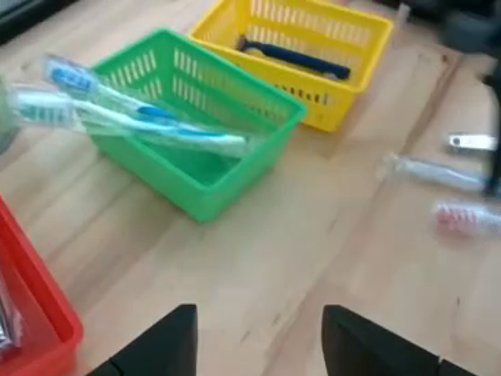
How far are the fingers' ends from the green tray located at (165,67)? -> 33.2 centimeters
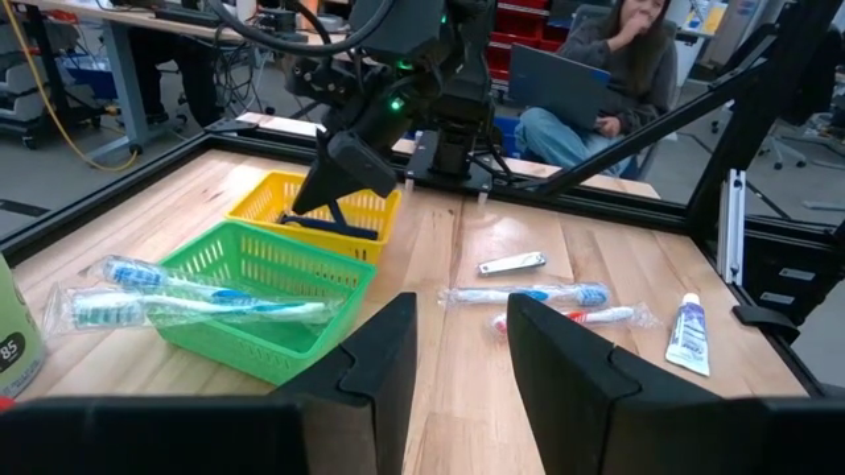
How far are the fingers' ends from the green basket located at (262,261)? -> 32.4 centimeters
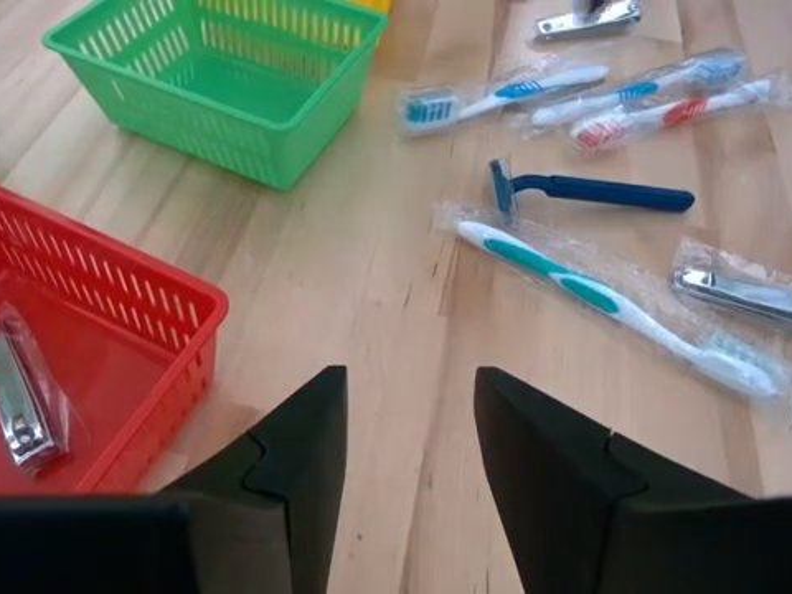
How far are the fingers' ends from the toothbrush located at (726,363)? -> 19.7 centimeters
